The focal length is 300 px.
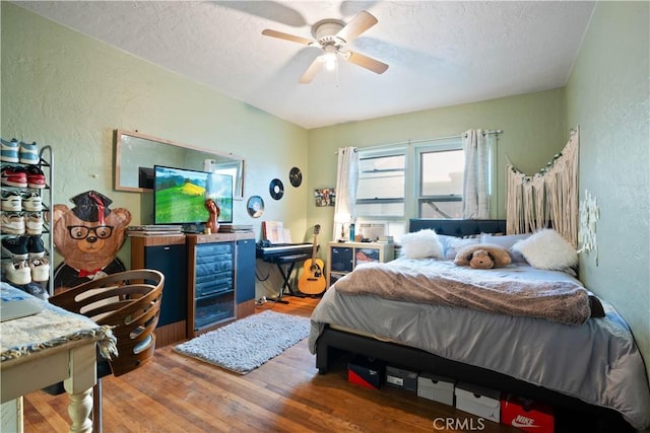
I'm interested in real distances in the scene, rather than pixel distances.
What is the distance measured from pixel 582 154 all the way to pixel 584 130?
186mm

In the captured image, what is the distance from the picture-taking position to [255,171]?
399 cm

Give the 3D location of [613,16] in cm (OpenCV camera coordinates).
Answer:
(159, -110, 166)

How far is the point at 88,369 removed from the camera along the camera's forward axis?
0.84 m

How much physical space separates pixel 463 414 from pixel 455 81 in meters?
2.96

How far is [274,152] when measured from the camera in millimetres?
4293

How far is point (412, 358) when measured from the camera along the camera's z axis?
184 centimetres

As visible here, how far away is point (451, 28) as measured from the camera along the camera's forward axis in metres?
2.26

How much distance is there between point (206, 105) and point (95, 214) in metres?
1.59

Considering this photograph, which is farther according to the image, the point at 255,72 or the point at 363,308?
the point at 255,72

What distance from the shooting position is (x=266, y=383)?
2037 mm

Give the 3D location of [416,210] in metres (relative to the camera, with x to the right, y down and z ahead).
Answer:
(1.24, -0.08, 4.08)

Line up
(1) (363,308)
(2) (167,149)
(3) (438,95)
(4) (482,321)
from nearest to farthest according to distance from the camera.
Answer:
(4) (482,321) < (1) (363,308) < (2) (167,149) < (3) (438,95)

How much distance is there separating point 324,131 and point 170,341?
3537 millimetres

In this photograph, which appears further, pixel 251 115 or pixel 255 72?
pixel 251 115

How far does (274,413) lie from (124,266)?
1848 mm

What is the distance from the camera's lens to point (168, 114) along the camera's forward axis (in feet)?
9.79

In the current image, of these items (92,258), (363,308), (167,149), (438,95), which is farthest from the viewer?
(438,95)

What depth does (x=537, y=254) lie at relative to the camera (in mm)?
2646

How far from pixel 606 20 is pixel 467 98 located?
1.84 metres

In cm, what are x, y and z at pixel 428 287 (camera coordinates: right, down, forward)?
(62, 43, 182)

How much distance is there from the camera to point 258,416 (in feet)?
5.59

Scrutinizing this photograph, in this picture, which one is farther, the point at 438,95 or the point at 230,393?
the point at 438,95
